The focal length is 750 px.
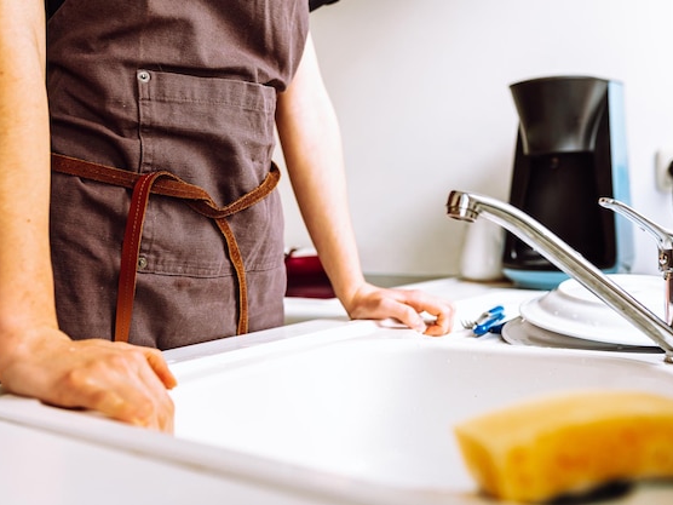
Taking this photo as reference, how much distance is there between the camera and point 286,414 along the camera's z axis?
663 millimetres

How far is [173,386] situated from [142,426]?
76 millimetres

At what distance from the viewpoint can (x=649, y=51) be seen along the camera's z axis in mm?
1351

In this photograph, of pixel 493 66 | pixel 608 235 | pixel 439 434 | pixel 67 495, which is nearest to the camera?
pixel 67 495

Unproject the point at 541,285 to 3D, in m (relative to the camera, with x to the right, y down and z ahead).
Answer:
(0.35, 0.06, 1.27)

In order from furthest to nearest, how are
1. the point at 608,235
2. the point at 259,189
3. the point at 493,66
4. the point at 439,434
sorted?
the point at 493,66 > the point at 608,235 > the point at 259,189 > the point at 439,434

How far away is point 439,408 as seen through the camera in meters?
0.71

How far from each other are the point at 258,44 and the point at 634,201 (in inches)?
33.2

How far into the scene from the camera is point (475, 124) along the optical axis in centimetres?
153

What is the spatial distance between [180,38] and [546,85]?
0.68 metres

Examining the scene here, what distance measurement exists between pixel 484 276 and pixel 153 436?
3.58 feet

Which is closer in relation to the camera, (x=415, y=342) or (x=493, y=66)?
(x=415, y=342)

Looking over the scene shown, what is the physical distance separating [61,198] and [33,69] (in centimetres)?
18

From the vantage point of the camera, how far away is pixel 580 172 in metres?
1.29

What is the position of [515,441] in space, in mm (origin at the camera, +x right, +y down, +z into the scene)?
(59, 62, 248)

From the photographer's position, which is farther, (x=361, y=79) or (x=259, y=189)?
(x=361, y=79)

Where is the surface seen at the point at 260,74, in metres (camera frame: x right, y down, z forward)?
(-0.09, -0.20, 0.86)

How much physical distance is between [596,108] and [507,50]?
0.99 ft

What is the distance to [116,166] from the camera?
0.77 m

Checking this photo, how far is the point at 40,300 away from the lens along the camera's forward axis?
1.80 ft

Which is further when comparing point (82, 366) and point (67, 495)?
point (82, 366)

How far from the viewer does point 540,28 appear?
1.45 m

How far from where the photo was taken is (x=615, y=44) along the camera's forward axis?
1.38 m
